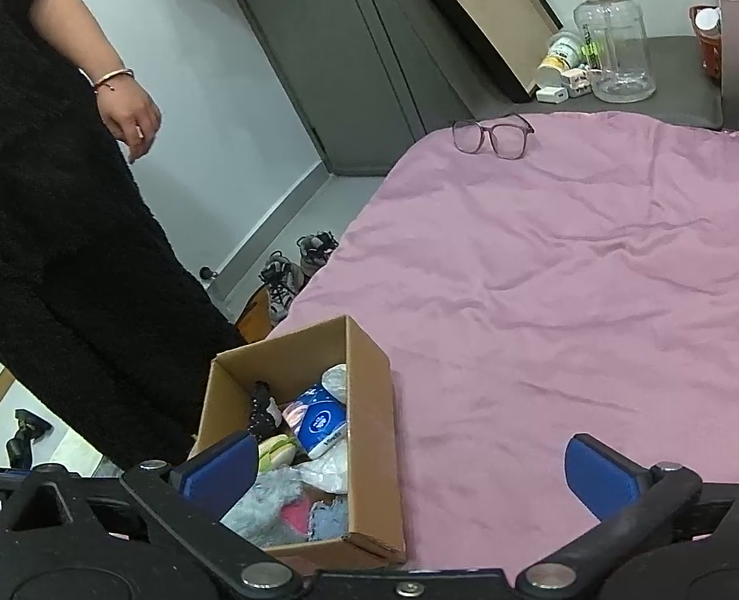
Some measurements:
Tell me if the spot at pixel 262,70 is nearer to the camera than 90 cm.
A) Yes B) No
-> B) No
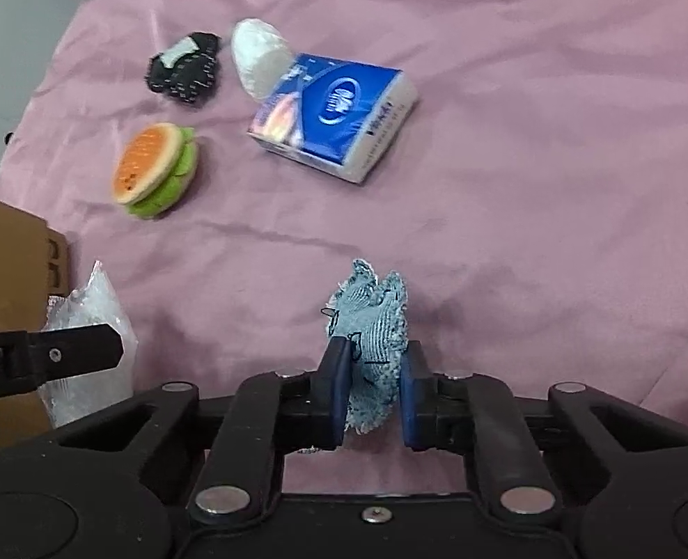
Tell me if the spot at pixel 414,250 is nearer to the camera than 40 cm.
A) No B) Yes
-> B) Yes
